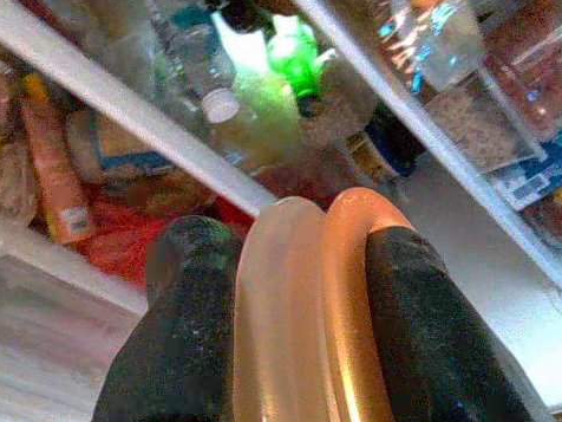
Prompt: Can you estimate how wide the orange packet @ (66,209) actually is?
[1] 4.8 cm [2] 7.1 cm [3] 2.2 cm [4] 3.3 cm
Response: [4]

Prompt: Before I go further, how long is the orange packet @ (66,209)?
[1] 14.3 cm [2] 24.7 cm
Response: [1]

